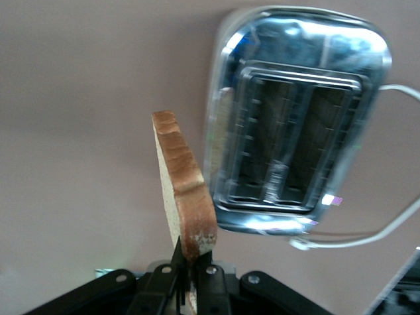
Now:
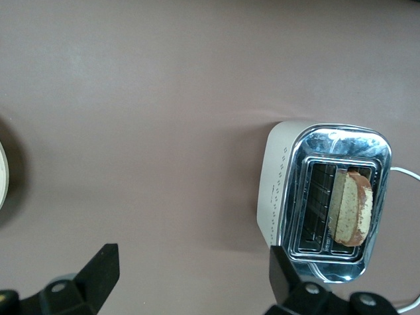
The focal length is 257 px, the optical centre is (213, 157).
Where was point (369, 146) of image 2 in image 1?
[351, 53]
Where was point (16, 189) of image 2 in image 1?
out of view
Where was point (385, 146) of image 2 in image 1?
[381, 52]
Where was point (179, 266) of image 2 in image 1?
[119, 195]
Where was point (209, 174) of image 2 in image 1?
[140, 88]
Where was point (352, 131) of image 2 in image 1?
[326, 23]
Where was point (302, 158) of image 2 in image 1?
[237, 70]
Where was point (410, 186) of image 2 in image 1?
[409, 110]
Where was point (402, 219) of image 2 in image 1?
[388, 151]
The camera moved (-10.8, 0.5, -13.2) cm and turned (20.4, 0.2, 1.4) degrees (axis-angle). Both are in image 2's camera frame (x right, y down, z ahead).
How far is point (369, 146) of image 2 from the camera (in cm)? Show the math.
Match in image 1: (351, 53)
Lens distortion: small
Without the rotation = (351, 53) rotated by (-20.4, -0.2, -1.4) degrees = (338, 147)
Shift in x = 338 - 369 = -31 px
Pixels from centre = 338 - 213 = 125 px
Depth = (focal length * move right - pixels from centre * move ahead) / shift = (257 * (-10.8) - 125 * (-13.2)) / (-31) = (-2775.6 - (-1650)) / (-31) = -1125.6 / (-31) = 36.3 cm
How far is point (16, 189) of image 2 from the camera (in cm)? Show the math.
Match in image 1: out of view, so can't triangulate
Estimated depth: about 53.9 cm
